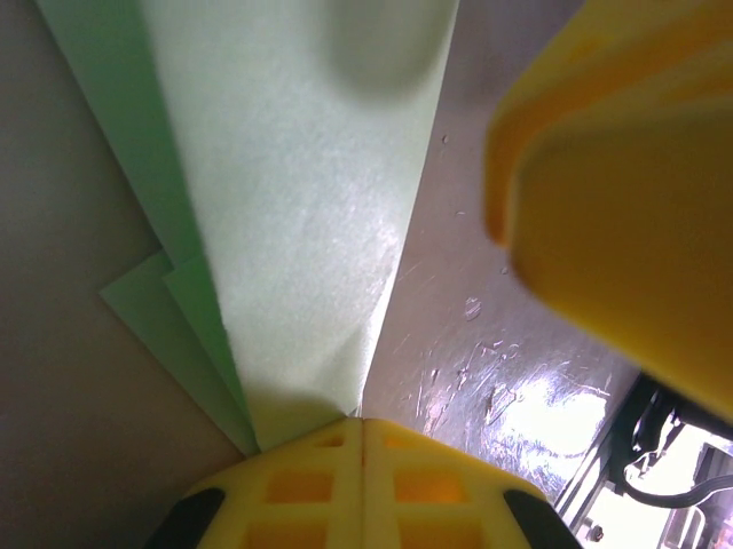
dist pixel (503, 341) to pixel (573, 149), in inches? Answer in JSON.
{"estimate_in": 4.3}
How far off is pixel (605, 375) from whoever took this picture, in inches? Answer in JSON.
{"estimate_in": 8.8}
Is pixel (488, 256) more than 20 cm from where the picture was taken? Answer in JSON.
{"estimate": false}
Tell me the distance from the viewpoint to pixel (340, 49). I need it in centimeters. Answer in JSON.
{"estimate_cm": 6.9}
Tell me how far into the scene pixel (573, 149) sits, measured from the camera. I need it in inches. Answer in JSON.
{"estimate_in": 1.3}
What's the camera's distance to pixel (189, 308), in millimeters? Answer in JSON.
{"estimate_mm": 62}
